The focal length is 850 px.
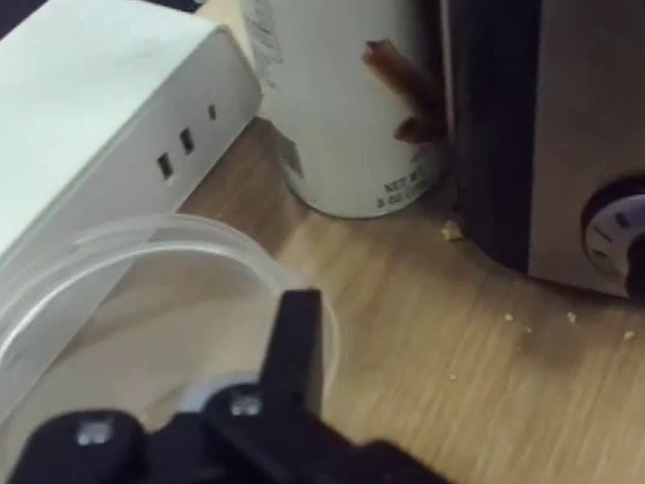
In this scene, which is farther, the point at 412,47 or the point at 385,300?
the point at 385,300

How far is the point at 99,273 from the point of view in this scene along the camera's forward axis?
26.9 cm

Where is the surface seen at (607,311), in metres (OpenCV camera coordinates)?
(0.096, 0.023, 0.279)

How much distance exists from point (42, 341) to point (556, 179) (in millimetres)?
165

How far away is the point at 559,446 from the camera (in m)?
0.254

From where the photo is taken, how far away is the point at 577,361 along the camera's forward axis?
0.270m

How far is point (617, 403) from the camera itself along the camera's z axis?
0.260 m

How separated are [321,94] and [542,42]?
0.282ft

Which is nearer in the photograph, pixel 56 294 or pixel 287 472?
pixel 287 472

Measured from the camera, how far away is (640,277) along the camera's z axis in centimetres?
22.8

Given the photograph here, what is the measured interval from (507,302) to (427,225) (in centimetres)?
4.4

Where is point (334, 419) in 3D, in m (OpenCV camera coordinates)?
(0.004, 0.056, 0.272)

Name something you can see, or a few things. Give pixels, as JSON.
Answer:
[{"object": "clear round container", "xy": [147, 295]}]

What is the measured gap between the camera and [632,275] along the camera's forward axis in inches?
9.10

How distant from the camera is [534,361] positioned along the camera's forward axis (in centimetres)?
27.3

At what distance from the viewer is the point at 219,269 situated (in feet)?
0.911

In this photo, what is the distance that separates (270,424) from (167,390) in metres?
0.173

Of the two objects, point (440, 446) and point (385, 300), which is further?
point (385, 300)
